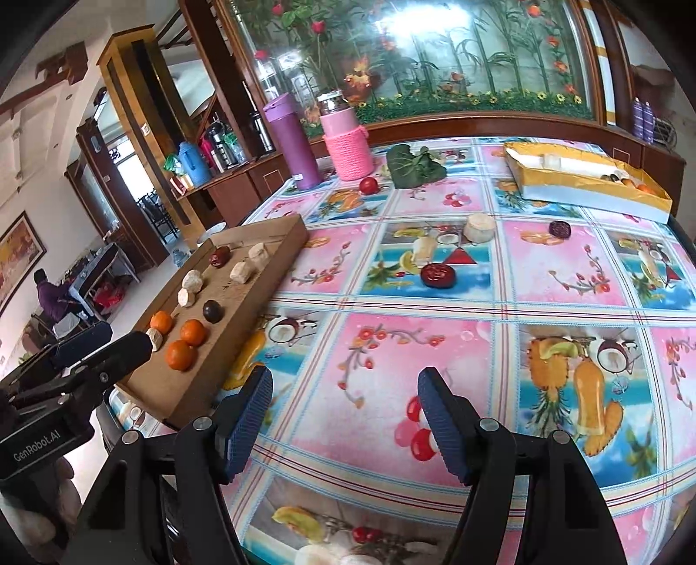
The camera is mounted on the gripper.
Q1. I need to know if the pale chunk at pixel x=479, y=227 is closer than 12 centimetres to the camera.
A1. no

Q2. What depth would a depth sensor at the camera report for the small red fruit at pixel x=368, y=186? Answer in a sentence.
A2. In this image, the depth of the small red fruit at pixel x=368, y=186 is roughly 41.0 centimetres.

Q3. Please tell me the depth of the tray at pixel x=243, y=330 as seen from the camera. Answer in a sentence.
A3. The estimated depth of the tray at pixel x=243, y=330 from the camera is 24.8 centimetres.

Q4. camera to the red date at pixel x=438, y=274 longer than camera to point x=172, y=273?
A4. no

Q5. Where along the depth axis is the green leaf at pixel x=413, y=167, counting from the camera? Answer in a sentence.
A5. Along the camera's viewing axis, the green leaf at pixel x=413, y=167 is 39.4 centimetres out.

